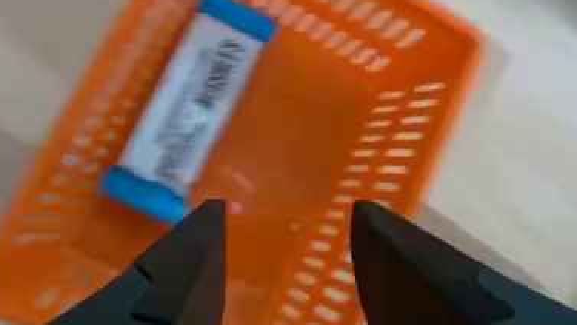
Operator: Depth reading at the orange basket seen at x=273, y=133?
Robot: 21.3 centimetres
Operator: Depth reading at the point at x=554, y=34?
Robot: 25.5 centimetres
Operator: Depth reading at the blue-and-white bar seen at x=188, y=114?
Robot: 19.3 centimetres
Operator: Depth reading at the point at x=139, y=16?
Robot: 15.2 centimetres
Operator: Depth reading at the point at x=219, y=67?
Robot: 19.8 centimetres
